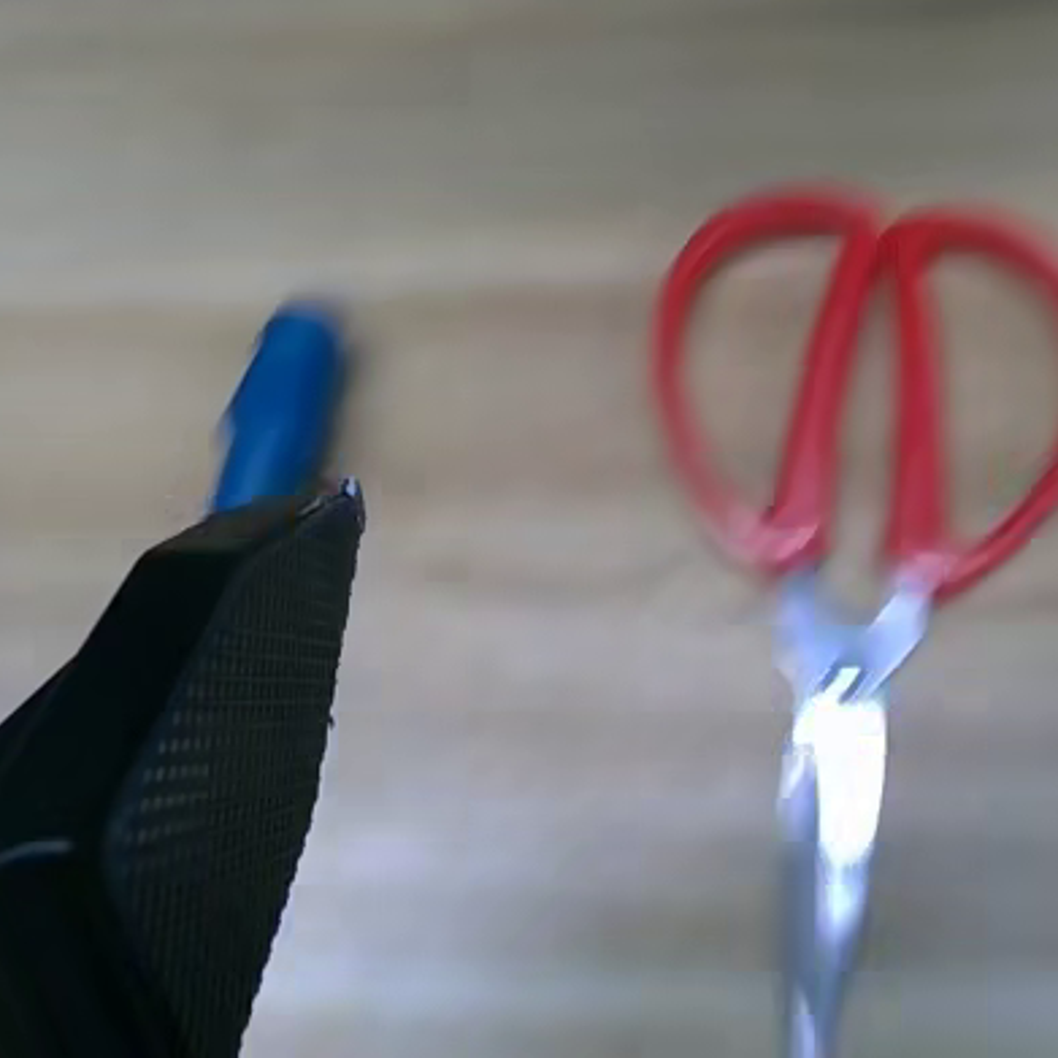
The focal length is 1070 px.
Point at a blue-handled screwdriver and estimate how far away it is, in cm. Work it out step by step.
Position in the image: (282, 401)
Edge pixels: (230, 397), (336, 420)
Size in pixels = sqrt((336 - 230)^2 + (420 - 397)^2) = 108 px
Real size: about 2.3 cm
Depth = focal length * real size / size in pixels = 1070 * 2.3 / 108 = 22.8 cm
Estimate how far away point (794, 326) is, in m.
0.237
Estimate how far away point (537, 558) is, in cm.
21.8
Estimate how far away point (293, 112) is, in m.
0.277
